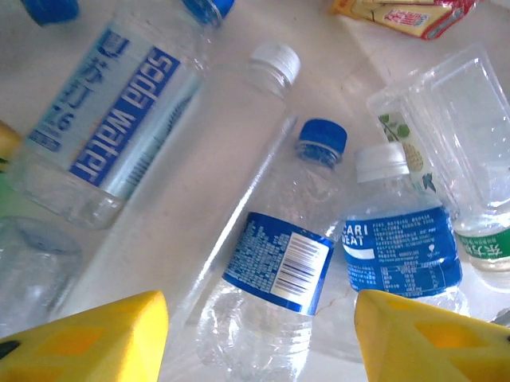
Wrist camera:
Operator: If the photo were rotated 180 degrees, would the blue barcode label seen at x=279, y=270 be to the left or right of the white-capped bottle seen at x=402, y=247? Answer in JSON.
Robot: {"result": "right"}
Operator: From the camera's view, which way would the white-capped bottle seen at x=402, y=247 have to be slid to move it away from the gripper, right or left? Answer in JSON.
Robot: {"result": "right"}
